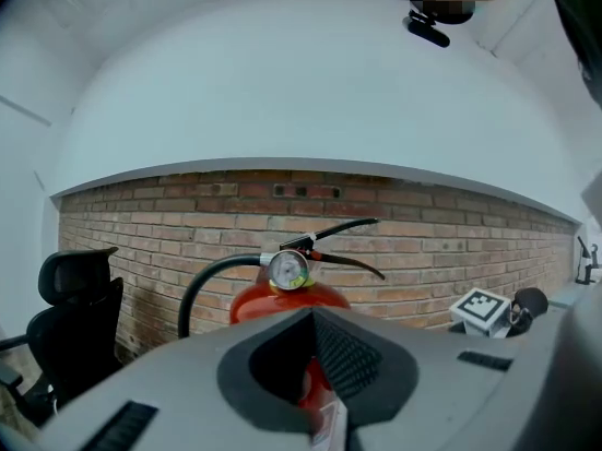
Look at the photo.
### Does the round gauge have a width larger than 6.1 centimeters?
nope

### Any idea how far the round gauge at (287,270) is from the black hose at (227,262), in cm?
7.0

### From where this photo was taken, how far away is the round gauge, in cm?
14.7

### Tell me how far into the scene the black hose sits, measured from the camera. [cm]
16.4

